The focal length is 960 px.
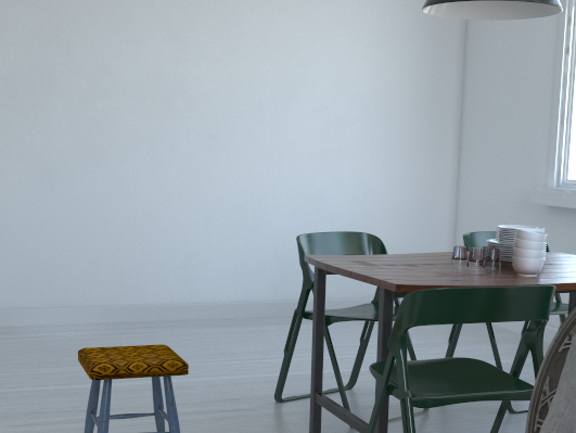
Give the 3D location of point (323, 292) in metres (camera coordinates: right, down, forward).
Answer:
(0.18, 0.38, 4.84)

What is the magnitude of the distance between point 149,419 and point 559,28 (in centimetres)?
449

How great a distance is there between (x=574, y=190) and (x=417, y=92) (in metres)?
2.14

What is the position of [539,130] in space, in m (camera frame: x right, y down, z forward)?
(2.01, -0.68, 7.75)

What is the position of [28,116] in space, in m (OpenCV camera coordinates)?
(-2.02, -0.77, 7.62)

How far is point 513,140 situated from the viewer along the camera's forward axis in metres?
8.10

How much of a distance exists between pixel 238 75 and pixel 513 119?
2.33 metres

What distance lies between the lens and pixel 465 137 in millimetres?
8832

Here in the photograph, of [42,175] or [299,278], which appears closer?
[42,175]

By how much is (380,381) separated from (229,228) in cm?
457

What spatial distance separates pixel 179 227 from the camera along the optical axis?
26.6 feet

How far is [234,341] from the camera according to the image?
729cm

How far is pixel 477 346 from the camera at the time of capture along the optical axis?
732cm

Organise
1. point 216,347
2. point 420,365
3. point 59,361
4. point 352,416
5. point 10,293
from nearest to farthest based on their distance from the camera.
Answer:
1. point 420,365
2. point 352,416
3. point 59,361
4. point 216,347
5. point 10,293

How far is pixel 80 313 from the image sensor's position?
309 inches

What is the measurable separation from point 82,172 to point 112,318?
1.22 m

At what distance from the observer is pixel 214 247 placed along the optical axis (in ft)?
26.9

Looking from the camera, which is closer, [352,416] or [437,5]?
[352,416]

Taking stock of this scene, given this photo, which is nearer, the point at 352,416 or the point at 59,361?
the point at 352,416

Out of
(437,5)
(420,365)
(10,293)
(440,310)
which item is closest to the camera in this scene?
(440,310)

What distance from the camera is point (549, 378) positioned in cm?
344

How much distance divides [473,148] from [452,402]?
5366 mm

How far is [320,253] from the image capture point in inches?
218
